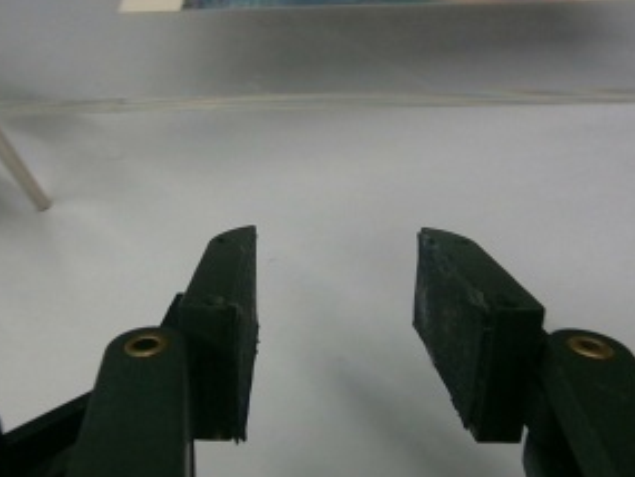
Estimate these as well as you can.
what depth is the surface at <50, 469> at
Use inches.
~2.3 inches

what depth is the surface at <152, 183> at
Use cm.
~19.7 centimetres

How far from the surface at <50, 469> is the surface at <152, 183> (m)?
~0.152 metres

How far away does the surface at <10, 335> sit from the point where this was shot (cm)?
~16.5 centimetres

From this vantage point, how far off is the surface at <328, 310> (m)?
~0.150 metres

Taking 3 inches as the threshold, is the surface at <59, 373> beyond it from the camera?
Yes

